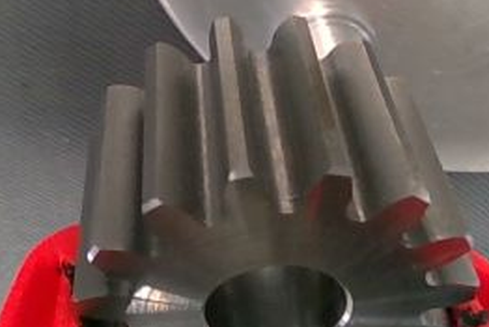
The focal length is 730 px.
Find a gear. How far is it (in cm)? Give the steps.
Position in the image: (275, 240)
Opposite edges: (75, 291), (432, 148)
Span in pixels = sqrt((432 - 75)^2 + (291 - 148)^2) = 385 px
Physical span ≈ 4.0 cm
Distance = focal length * physical span / span in pixels = 730 * 4.0 / 385 = 7.6 cm
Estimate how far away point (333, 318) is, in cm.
7.9
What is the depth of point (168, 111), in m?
0.075
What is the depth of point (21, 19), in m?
0.119
